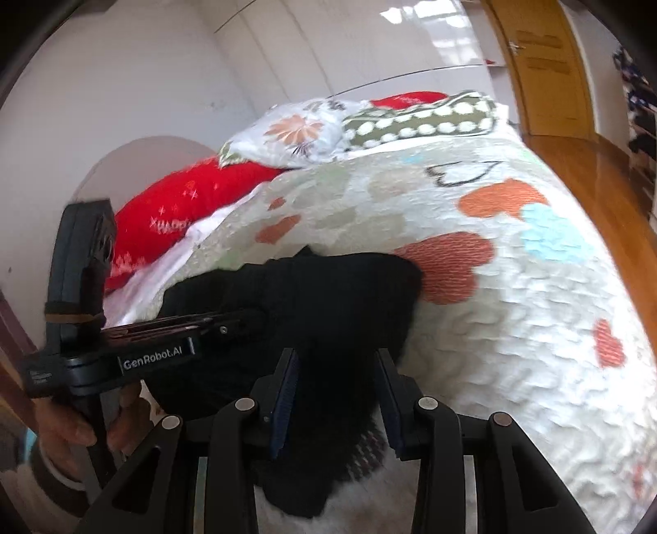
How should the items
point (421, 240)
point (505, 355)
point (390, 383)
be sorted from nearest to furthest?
point (390, 383) → point (505, 355) → point (421, 240)

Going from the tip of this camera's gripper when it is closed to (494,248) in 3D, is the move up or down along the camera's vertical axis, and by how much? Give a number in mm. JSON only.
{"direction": "up", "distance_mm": 75}

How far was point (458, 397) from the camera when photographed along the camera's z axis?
129 millimetres

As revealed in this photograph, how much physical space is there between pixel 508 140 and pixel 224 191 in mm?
813

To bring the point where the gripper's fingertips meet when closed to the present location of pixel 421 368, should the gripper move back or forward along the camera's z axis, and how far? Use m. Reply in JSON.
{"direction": "forward", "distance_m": 0.025}

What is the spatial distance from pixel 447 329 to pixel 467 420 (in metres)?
0.105

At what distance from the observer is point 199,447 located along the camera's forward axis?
0.061m

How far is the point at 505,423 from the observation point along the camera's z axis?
5.9cm

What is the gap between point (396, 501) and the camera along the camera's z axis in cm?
9.7

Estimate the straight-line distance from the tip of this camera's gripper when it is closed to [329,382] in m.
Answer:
0.022

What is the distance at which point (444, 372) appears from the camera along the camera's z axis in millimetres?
145

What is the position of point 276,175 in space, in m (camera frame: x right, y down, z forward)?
(-0.181, -0.393, 0.785)

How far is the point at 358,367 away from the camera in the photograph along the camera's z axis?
0.145 meters

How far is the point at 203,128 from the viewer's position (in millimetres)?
1563

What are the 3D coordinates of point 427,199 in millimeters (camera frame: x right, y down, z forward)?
(123, -116, 289)

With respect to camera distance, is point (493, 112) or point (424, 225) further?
point (493, 112)

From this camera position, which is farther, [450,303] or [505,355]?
[450,303]

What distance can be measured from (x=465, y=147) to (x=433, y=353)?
0.436 m

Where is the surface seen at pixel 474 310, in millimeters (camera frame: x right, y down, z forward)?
(106, 14, 165)

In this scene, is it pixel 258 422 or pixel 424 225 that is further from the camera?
pixel 424 225

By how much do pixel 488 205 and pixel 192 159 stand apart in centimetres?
201.4

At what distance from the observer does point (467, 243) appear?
0.681 feet

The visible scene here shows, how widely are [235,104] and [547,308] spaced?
2607 millimetres

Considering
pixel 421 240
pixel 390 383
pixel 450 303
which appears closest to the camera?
pixel 390 383

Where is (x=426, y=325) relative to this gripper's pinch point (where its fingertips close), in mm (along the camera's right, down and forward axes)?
(69, -12, 46)

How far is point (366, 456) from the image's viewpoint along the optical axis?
0.407 ft

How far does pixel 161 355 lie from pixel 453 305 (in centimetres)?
19.0
